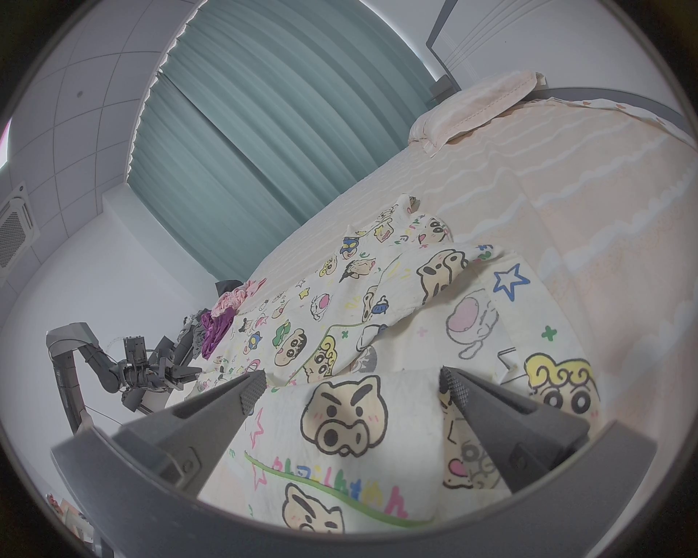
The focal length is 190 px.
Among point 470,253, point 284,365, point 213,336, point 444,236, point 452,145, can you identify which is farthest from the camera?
point 213,336

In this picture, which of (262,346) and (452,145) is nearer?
(262,346)

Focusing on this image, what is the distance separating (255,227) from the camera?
1.79m

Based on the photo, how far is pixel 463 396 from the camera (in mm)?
67

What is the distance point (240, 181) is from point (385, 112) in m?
1.37

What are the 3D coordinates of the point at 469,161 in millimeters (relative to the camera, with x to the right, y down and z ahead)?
(212, -206, 261)

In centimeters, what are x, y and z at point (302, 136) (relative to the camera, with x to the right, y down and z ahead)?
(-35.6, -110.2, 121.9)

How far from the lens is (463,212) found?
0.613 ft

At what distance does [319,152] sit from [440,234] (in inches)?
58.91

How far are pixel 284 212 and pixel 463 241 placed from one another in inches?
68.39

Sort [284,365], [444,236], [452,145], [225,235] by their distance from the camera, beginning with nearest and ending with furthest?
[444,236] < [284,365] < [452,145] < [225,235]

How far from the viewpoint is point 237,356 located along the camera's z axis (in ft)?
1.17

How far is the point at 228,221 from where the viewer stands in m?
1.78

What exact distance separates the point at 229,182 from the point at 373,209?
70.37 inches

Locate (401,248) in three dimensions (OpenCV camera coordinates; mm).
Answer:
(61, -35, 212)

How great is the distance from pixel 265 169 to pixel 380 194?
4.683 ft

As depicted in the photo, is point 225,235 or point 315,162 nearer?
point 315,162

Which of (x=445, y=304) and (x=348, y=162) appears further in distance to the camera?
(x=348, y=162)

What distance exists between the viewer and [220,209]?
169.5 cm

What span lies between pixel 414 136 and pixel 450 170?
0.74 metres

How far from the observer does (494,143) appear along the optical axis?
0.25 m

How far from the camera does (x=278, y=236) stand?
181.9cm

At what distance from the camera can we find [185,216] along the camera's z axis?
5.858 feet
